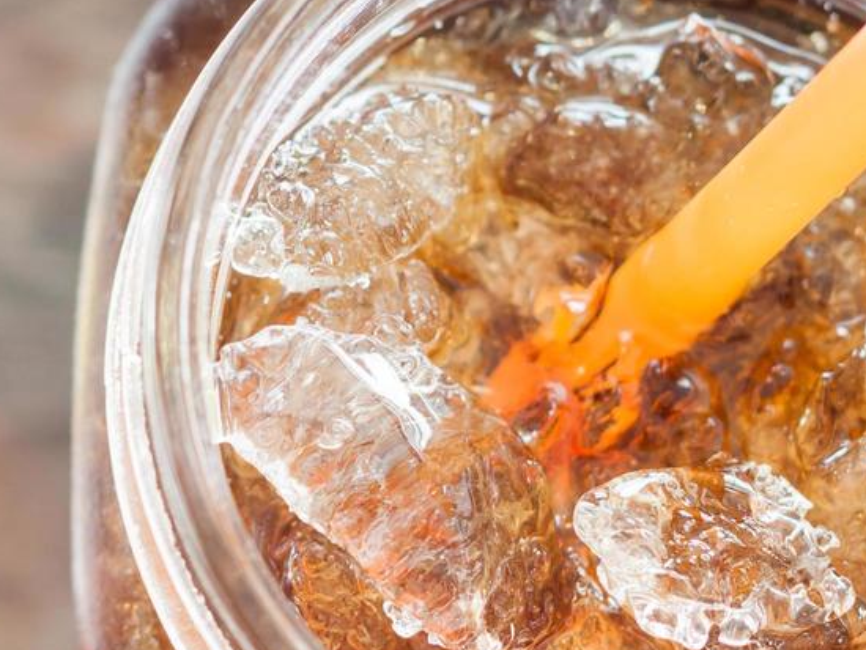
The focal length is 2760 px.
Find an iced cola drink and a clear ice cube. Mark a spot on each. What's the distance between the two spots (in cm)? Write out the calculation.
Iced cola drink: pixel (605, 532), depth ~ 17.7 cm
Clear ice cube: pixel (403, 483), depth ~ 17.7 cm
Offset across the image ~ 1.3 cm
Depth offset = 17.7 - 17.7 = 0.0 cm
Total distance = sqrt(offset across the image**2 + depth offset**2) = sqrt(1.3**2 + 0.0**2) = 1.3 cm
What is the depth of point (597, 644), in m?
0.180
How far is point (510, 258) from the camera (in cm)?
18.9
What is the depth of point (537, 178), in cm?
19.0
